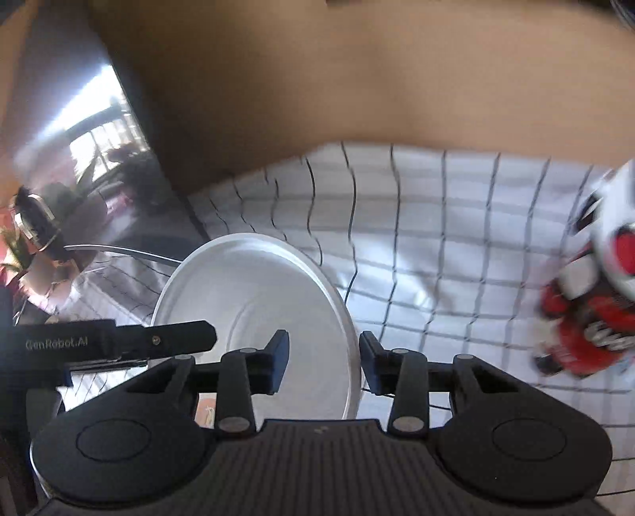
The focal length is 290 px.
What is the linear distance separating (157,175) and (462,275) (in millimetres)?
308

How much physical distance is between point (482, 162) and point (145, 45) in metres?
0.39

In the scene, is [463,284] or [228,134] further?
[228,134]

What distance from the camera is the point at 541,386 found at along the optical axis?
224 mm

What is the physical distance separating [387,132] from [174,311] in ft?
0.74

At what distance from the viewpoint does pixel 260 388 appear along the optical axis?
101 mm

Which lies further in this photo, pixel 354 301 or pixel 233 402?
pixel 354 301

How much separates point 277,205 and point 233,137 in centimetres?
9.9

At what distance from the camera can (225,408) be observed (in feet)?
0.20

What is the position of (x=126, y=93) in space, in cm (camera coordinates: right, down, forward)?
(-15.8, -14.2, 17.1)

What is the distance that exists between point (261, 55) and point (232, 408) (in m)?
0.28

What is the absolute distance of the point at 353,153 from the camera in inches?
10.58

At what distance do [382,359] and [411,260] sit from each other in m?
0.20

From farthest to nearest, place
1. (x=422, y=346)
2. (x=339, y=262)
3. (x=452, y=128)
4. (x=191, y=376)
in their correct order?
(x=339, y=262), (x=422, y=346), (x=452, y=128), (x=191, y=376)

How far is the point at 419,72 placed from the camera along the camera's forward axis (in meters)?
0.18

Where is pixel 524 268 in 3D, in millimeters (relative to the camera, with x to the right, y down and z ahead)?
(211, 1, 254)

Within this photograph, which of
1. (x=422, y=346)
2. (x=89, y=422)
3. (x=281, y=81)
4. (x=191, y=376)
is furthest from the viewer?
(x=422, y=346)

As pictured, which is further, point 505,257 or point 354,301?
point 354,301

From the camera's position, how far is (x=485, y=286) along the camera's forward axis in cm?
26.9

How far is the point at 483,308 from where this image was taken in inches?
10.91

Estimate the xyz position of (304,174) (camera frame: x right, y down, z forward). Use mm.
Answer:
(-19, -104, 316)

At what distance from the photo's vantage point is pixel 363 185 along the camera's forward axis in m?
0.30

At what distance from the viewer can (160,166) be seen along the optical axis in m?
0.22
